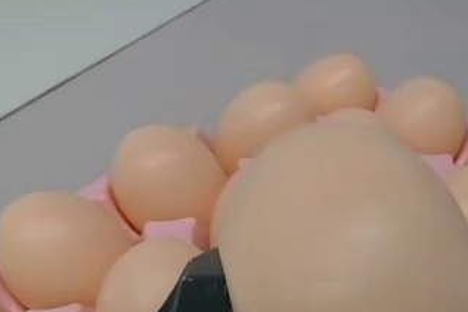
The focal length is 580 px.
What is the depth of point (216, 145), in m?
0.23
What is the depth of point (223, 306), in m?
0.07
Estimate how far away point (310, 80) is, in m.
0.25
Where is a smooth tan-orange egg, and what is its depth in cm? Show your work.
Location: (167, 176)
Edges: (110, 181), (222, 171)
Apparent span = sqrt((222 - 110)**2 + (181 - 171)**2) = 112 px
Real span ~ 3.9 cm
Distance = focal length * real span / apparent span = 580 * 3.9 / 112 = 20.2 cm
